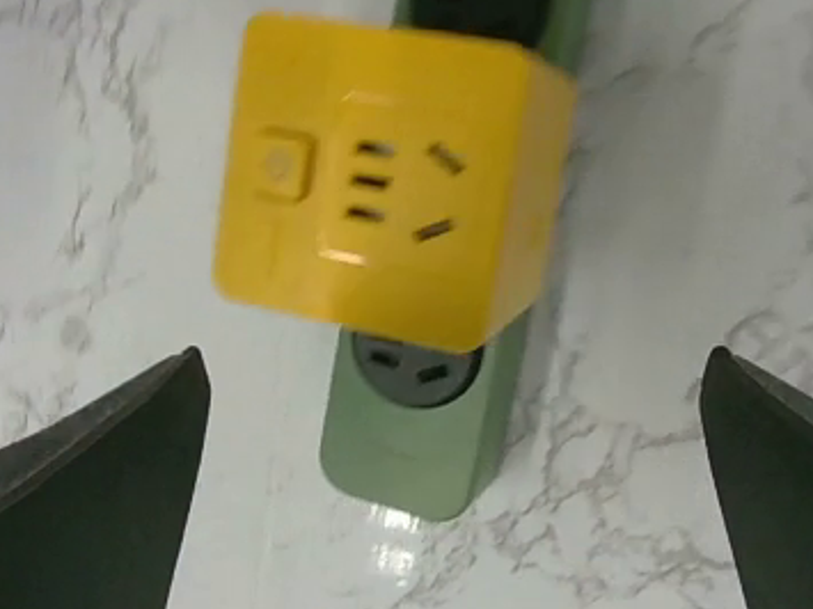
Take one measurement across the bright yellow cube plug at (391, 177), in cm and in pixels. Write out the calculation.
Actual size ≈ 5.8 cm
Edge pixels: (366, 330), (416, 29)
Size in pixels = √((416 - 366)² + (330 - 29)²) = 305 px
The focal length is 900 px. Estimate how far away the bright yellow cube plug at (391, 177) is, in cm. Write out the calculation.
Distance from the camera = focal length × actual size / size in pixels = 900 × 5.8 / 305 = 17.1 cm
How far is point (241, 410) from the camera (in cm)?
28.9
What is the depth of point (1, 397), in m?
0.318
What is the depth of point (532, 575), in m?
0.264
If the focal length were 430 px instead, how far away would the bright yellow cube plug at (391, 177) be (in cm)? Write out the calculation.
Distance from the camera = focal length × actual size / size in pixels = 430 × 5.8 / 305 = 8.2 cm
